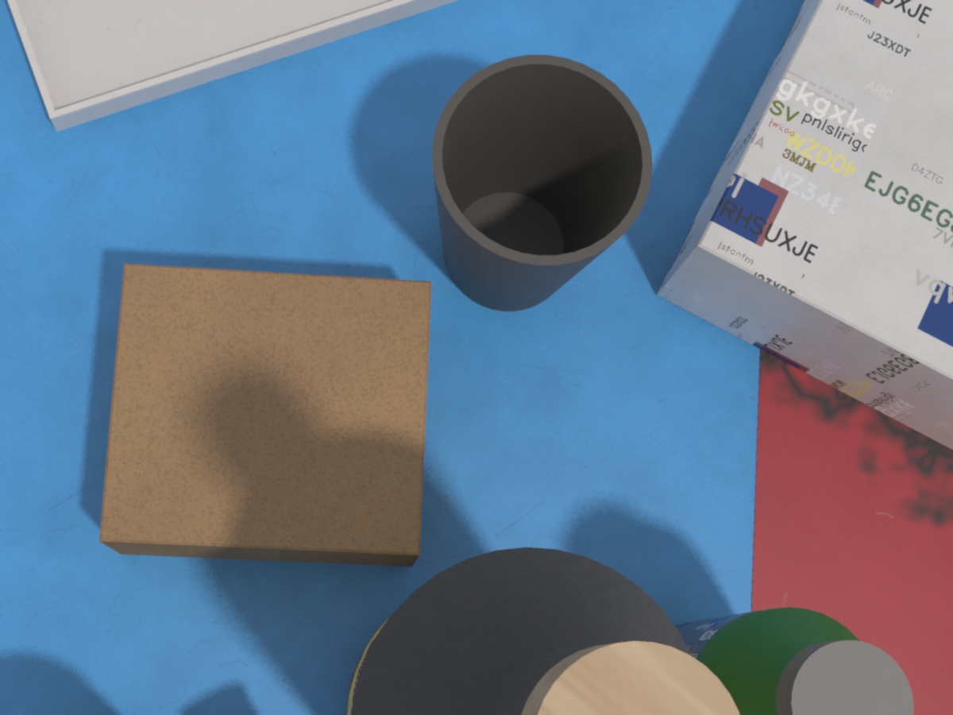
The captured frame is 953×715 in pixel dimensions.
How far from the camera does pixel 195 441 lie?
0.46m

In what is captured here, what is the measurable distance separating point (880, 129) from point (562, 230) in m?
0.11

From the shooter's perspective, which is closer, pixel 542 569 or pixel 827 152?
pixel 542 569

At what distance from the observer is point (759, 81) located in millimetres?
554

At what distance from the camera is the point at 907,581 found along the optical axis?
51.8 centimetres

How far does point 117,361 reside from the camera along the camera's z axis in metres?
0.46

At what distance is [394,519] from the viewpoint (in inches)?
18.00

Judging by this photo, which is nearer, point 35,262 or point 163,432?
point 163,432

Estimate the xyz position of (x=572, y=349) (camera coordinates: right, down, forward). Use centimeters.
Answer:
(3.4, -0.3, 52.6)

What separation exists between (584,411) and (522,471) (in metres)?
0.03

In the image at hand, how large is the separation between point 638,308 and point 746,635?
16.4 centimetres

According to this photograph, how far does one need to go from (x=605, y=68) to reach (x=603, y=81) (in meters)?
0.11

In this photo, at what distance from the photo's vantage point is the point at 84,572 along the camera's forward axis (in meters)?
0.49

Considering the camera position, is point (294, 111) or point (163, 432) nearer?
point (163, 432)

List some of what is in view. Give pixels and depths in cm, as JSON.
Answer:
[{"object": "box", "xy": [268, 416], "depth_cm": 46.0}]

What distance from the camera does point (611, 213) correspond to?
1.538 feet

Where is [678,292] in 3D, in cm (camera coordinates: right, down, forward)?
(7.1, -2.3, 51.8)

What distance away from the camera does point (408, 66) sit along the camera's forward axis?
54.2cm
